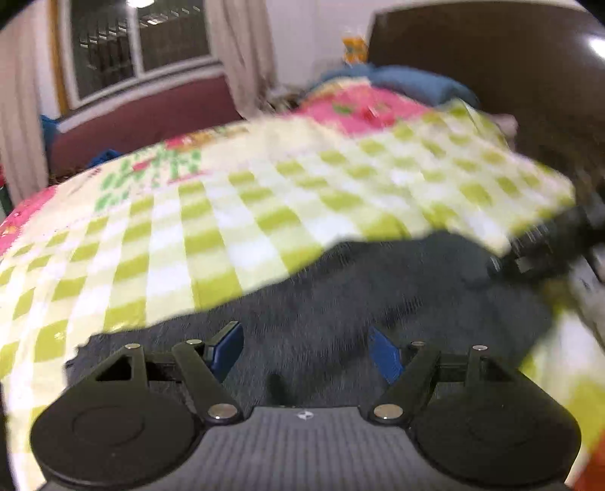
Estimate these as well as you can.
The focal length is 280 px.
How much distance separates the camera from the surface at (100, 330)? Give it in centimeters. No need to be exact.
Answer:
24 centimetres
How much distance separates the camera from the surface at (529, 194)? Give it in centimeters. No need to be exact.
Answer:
41 centimetres
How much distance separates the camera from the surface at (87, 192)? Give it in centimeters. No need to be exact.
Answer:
66 centimetres
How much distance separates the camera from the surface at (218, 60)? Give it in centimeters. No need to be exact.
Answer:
170 centimetres
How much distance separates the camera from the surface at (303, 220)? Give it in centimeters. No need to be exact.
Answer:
39 centimetres
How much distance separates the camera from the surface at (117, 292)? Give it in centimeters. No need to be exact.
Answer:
29 centimetres
